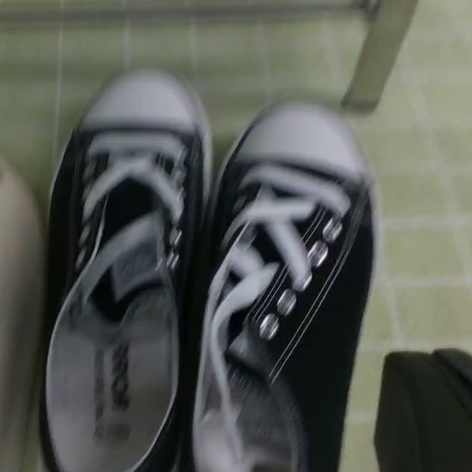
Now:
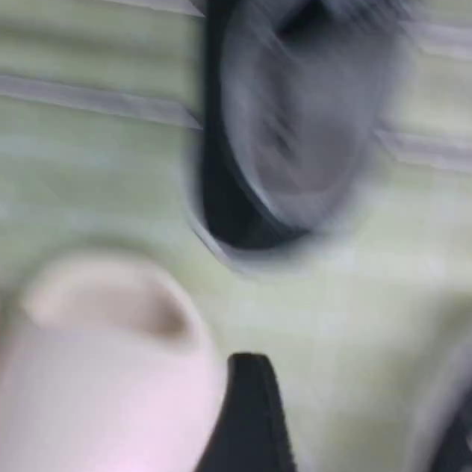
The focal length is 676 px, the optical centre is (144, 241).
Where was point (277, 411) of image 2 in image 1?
on the gripper
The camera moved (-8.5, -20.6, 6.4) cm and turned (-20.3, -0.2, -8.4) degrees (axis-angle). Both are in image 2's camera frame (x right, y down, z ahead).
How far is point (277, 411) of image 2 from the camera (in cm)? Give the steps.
Match in image 1: it moves with the camera, so can't triangulate
Depth by eye ≈ 9.8 cm
